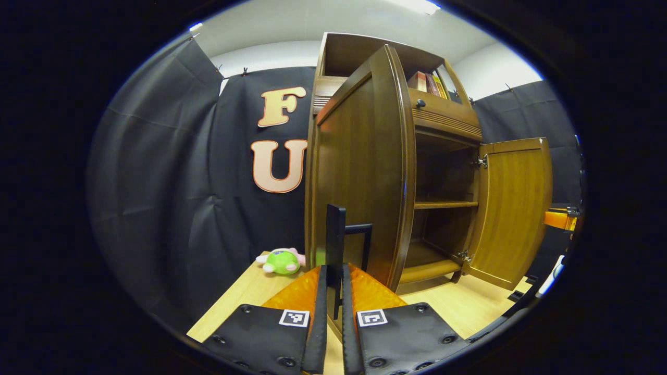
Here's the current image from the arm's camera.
point x=224, y=194 vs point x=447, y=136 farther:
point x=224, y=194
distance camera to point x=256, y=120:
88 cm
point x=320, y=114 depth from viewpoint:
33 cm
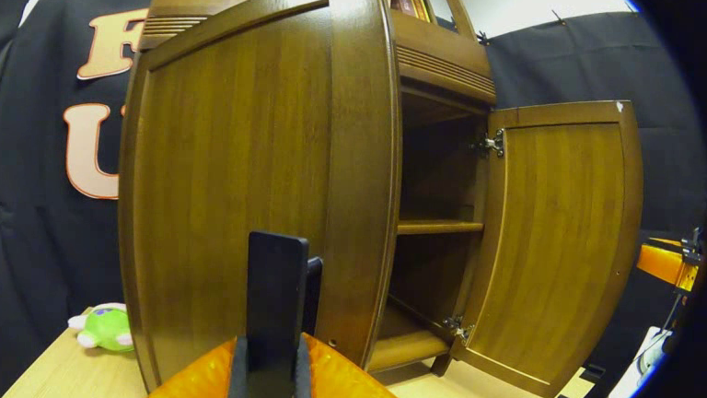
point x=76, y=396 vs point x=267, y=62 farther:
point x=76, y=396
distance camera to point x=331, y=107:
15 cm
point x=202, y=181 depth from viewpoint:
20 cm
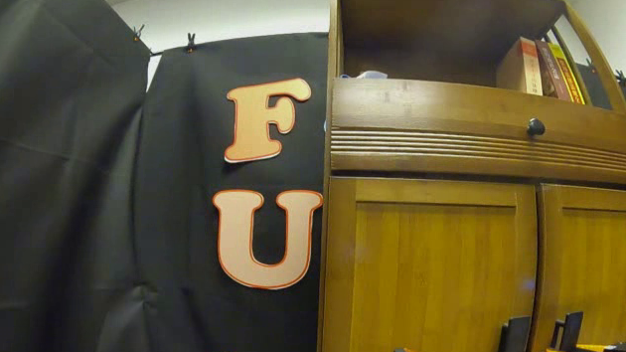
point x=212, y=23 vs point x=476, y=257 farther:
point x=212, y=23
distance camera to point x=508, y=81:
70 cm
point x=159, y=84 depth from viewpoint:
111 cm
